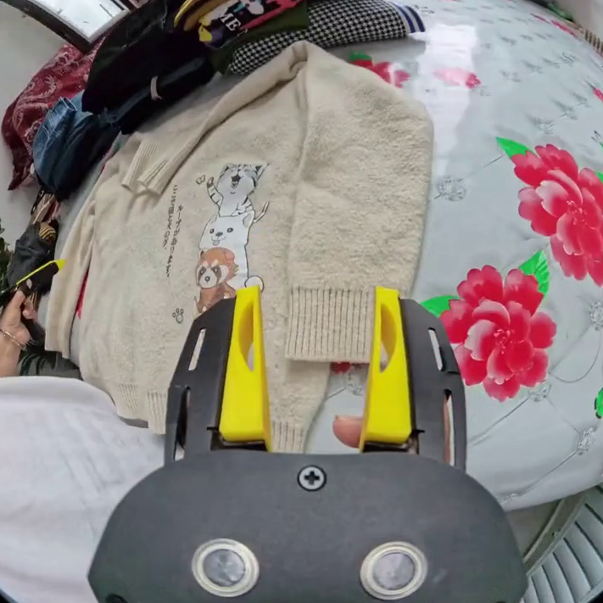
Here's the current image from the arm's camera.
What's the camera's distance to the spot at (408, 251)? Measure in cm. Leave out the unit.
18.2

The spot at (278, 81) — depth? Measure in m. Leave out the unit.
0.260

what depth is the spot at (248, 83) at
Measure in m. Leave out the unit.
0.257

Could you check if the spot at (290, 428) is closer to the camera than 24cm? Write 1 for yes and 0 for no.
1

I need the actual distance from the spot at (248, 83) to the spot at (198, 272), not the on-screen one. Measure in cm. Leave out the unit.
29.0

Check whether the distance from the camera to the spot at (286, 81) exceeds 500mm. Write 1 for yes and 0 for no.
0

